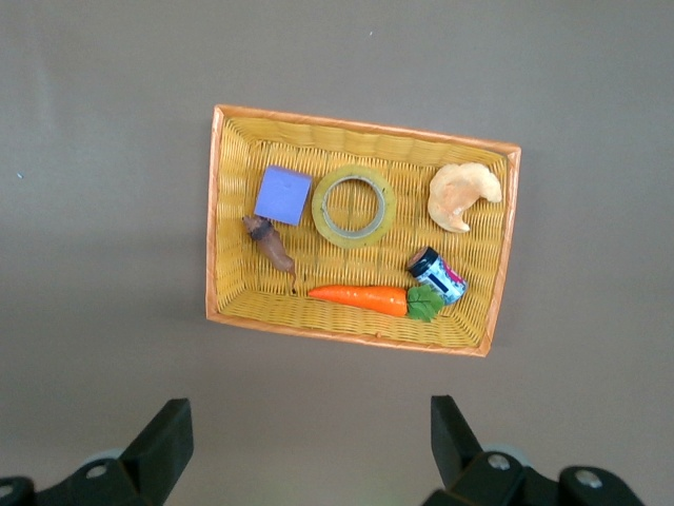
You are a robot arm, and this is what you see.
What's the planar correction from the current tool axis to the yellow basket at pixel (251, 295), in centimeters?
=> Move the gripper 11.3 cm to the left and 4.9 cm down.
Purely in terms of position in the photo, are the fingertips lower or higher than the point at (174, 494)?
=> The fingertips are higher in the photo.
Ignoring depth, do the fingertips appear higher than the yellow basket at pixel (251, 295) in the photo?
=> No.
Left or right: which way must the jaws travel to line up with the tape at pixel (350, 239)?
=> right
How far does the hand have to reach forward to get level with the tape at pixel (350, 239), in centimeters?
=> 39.6 cm along the approach axis.
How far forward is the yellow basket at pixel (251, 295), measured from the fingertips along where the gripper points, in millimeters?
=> The yellow basket at pixel (251, 295): 426 mm.
